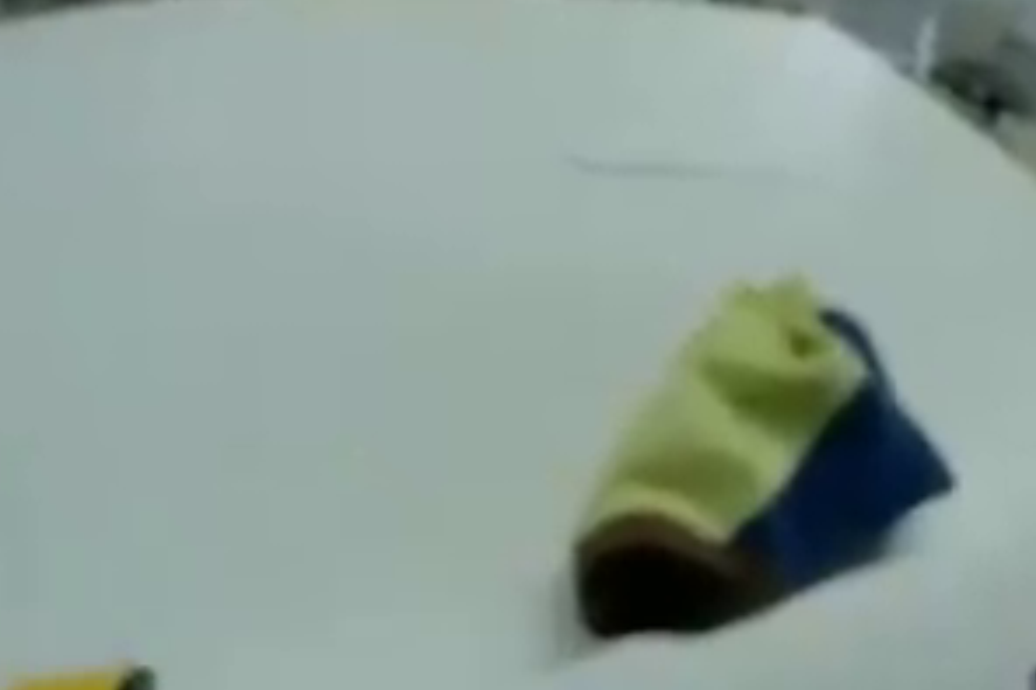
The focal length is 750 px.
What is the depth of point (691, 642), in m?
0.348
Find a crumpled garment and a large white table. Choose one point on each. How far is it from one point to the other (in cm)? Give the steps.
Crumpled garment: at (757, 464), depth ≈ 37.4 cm
Large white table: at (141, 387), depth ≈ 39.1 cm
Difference across the image ≈ 35.7 cm
Depth difference = 39.1 - 37.4 = 1.7 cm
Total distance = √(difference across the image² + depth difference²) = √(35.7² + 1.7²) = 35.7 cm
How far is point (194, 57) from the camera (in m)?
0.733
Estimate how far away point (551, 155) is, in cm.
67.8
